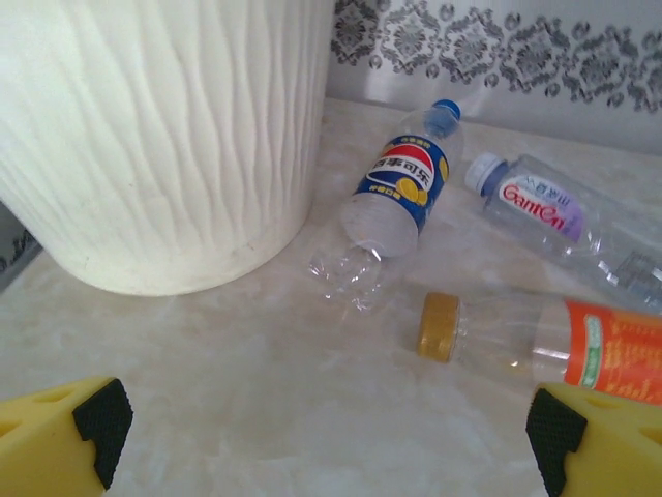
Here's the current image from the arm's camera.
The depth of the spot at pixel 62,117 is 6.3 in.
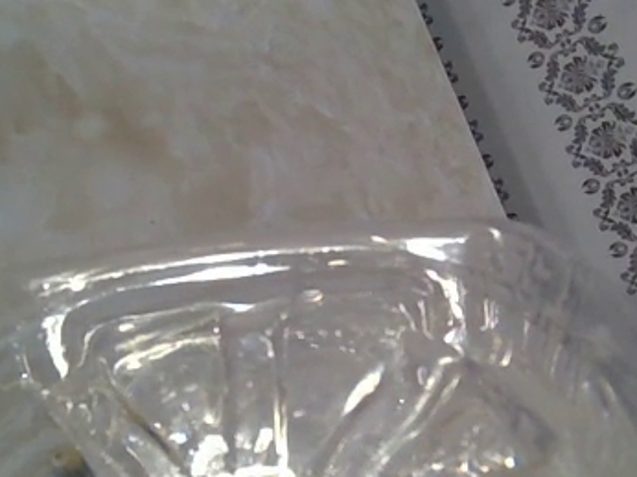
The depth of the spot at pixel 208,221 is 14.3 in.
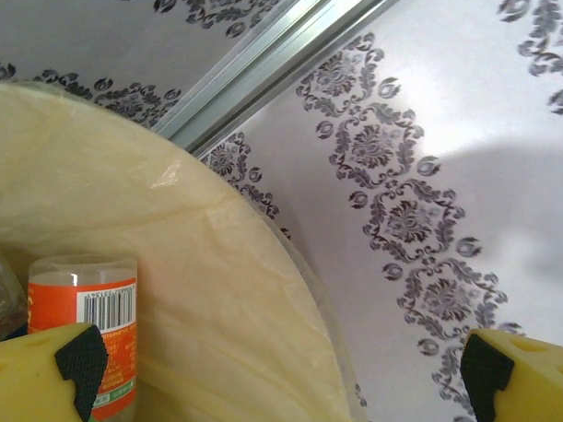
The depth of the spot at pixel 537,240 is 8.5 in.
